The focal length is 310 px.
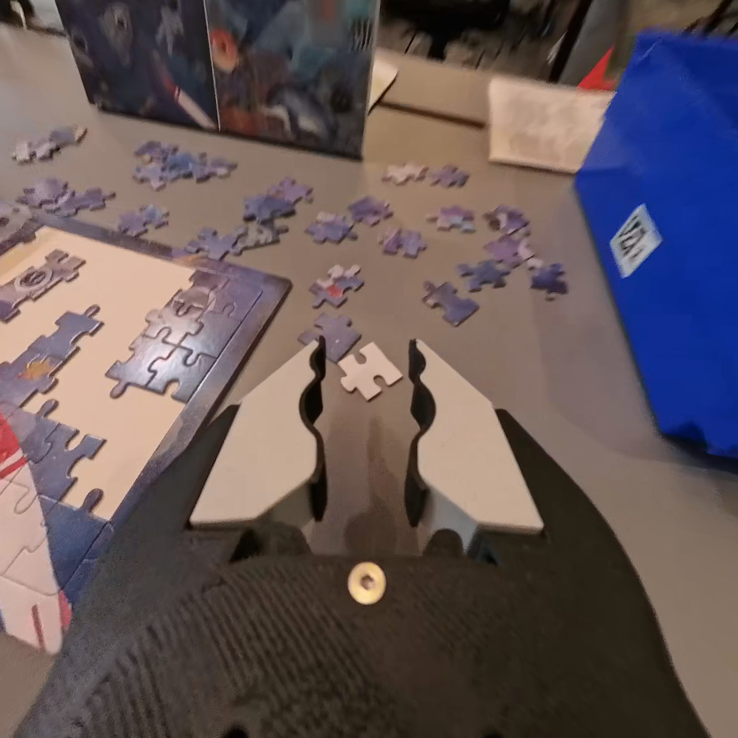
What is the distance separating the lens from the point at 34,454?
0.513 ft

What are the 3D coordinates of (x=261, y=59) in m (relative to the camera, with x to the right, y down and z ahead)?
(-0.096, -0.279, 0.278)

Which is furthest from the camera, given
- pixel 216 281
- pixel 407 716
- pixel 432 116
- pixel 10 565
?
pixel 432 116

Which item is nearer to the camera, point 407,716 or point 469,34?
point 407,716

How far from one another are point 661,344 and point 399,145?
0.302 metres

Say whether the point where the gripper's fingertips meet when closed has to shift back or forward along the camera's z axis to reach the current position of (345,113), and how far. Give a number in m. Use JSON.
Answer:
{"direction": "forward", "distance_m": 0.136}

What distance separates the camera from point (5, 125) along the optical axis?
30.9cm

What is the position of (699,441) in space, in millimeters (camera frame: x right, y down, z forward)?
(189, 42, 177)

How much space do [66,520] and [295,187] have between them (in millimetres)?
282

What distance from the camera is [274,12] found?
25.9cm

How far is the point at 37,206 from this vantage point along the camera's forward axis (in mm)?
252

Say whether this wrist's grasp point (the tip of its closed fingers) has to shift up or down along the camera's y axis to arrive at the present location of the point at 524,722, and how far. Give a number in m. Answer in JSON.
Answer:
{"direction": "down", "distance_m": 0.057}

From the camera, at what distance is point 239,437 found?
8.2 cm

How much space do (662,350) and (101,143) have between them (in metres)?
0.496

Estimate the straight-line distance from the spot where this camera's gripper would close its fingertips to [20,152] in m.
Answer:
0.393

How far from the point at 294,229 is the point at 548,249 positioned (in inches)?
8.27

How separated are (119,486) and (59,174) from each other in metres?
0.300

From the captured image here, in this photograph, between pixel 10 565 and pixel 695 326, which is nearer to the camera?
pixel 10 565

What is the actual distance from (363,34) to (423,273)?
0.209m

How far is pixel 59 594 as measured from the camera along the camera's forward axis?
0.427 ft

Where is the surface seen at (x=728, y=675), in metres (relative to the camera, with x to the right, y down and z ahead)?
(0.148, 0.126, 0.127)

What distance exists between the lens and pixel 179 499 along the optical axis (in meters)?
0.066

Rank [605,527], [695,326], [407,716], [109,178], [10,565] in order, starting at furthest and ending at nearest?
[109,178] > [695,326] > [10,565] > [605,527] > [407,716]

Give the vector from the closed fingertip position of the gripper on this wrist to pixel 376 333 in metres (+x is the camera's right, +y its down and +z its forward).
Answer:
(0.005, -0.010, 0.054)

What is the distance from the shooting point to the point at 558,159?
32.5 cm

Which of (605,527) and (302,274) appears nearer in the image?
(605,527)

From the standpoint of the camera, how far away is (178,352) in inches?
7.49
